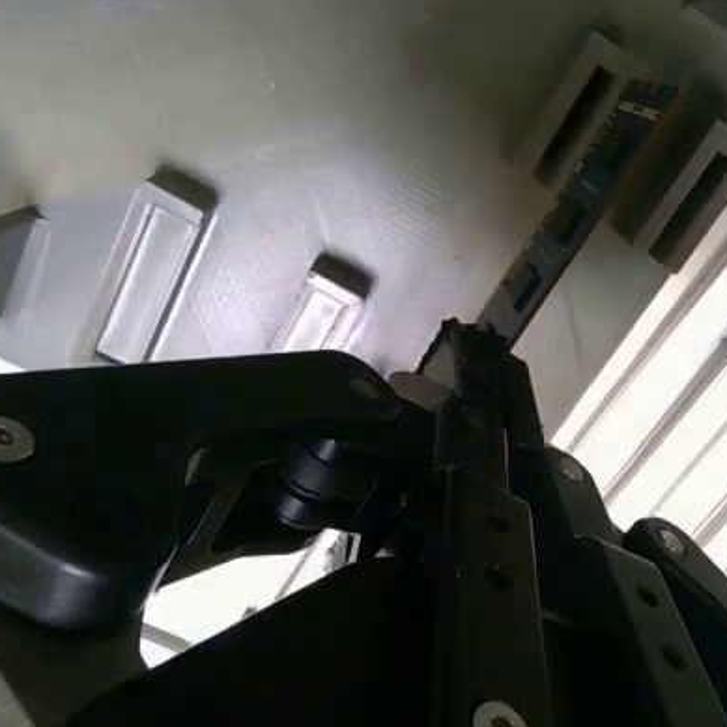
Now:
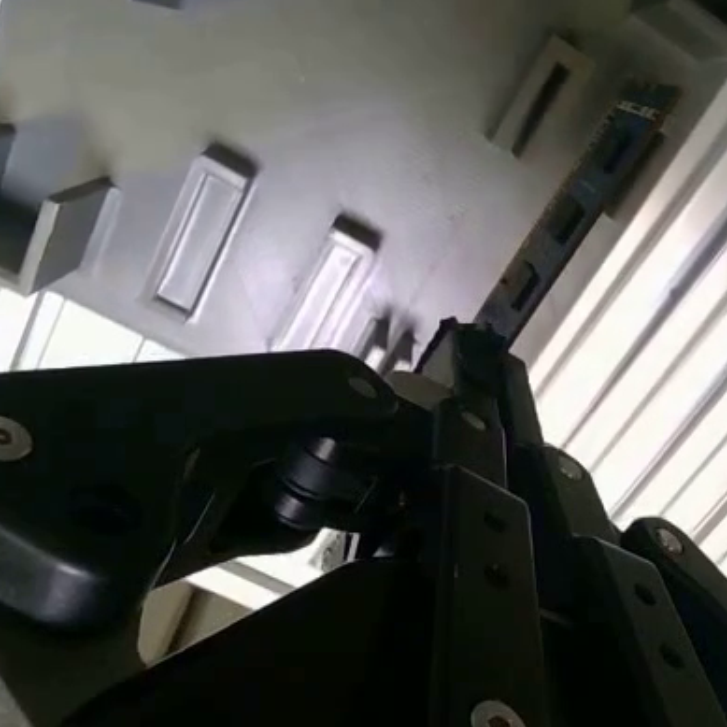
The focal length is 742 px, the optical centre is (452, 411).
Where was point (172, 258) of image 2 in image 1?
[114, 307]
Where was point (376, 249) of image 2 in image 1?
[366, 296]
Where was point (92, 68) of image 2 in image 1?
[8, 72]
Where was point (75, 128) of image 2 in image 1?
out of view
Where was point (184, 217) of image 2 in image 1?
[127, 258]
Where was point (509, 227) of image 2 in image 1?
hidden
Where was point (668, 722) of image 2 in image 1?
on the gripper
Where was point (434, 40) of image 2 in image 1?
[439, 37]
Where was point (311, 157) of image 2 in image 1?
[285, 184]
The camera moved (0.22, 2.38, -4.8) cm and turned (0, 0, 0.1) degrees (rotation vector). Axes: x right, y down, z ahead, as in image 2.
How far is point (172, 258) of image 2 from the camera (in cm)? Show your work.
In image 1: (114, 307)
Lens distortion: small
Without the rotation = (114, 307) rotated by (0, 0, -0.1) degrees = (114, 308)
Shift in x = 114 - 172 = -58 px
Pixels from centre = 114 - 452 = -338 px
Depth = (focal length * move right - pixels from centre * move ahead) / shift = (742 * 0.22 - (-338) * (-4.8)) / (-58) = (163.24 - 1622.4) / (-58) = -1459.16 / (-58) = 25.2 cm
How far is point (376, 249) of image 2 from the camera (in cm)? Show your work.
In image 1: (366, 296)
Lens distortion: small
Without the rotation = (366, 296) rotated by (0, 0, -0.1) degrees = (366, 296)
Shift in y = 296 - 249 = 47 px
Pixels from centre = 296 - 411 = -115 px
Depth = (focal length * move down - pixels from centre * move ahead) / shift = (742 * 2.38 - (-115) * (-4.8)) / 47 = (1765.96 - 552) / 47 = 1213.96 / 47 = 25.8 cm
